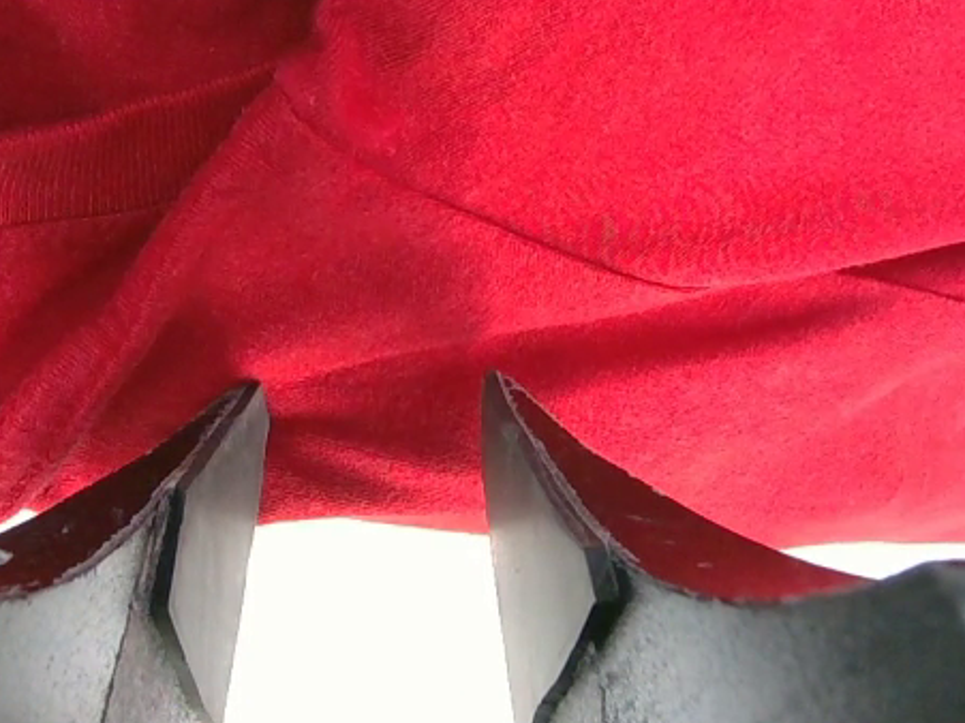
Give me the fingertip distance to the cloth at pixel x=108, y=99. about 68 millimetres
